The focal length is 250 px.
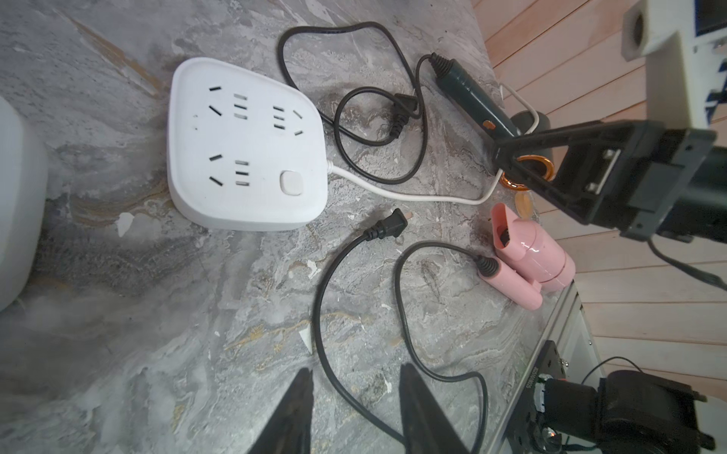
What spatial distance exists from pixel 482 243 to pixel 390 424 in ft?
0.832

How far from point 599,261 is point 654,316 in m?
0.125

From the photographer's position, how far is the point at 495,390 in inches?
12.59

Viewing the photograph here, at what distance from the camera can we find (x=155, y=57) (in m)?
0.165

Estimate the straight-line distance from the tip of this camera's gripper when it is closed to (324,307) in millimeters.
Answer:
111

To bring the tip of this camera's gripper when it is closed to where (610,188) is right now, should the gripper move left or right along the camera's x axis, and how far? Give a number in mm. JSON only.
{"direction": "right", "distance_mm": 171}

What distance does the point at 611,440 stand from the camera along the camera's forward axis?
0.291 m

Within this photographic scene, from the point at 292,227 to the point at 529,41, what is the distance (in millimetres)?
605

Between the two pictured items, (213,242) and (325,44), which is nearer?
(213,242)

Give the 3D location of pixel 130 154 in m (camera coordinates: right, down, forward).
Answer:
(-0.132, -0.042, 0.148)

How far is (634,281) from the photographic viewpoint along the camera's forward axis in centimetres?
49.8

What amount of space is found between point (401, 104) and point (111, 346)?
0.303 meters

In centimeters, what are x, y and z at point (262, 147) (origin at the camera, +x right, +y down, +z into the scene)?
(-6.1, -5.1, 16.3)

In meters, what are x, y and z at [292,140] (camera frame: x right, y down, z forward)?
(-0.045, -0.060, 0.178)

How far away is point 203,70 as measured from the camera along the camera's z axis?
152mm

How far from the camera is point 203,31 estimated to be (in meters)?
0.186

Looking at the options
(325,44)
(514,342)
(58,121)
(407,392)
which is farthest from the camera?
(514,342)

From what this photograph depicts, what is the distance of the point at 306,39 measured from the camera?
24.1 cm

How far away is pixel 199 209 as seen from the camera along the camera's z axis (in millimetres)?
137

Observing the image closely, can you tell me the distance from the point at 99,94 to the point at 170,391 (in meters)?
0.162

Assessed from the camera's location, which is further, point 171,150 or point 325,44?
point 325,44

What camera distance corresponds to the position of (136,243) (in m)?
0.143

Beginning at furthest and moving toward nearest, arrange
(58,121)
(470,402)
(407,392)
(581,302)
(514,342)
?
1. (581,302)
2. (514,342)
3. (470,402)
4. (58,121)
5. (407,392)

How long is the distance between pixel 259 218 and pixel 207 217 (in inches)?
1.06

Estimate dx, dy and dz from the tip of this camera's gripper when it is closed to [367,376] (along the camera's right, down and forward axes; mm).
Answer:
(8, 63, 119)

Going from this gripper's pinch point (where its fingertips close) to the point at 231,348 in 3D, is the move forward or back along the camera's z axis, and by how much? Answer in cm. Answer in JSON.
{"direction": "forward", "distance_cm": 6.5}

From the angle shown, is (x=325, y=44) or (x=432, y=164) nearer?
(x=325, y=44)
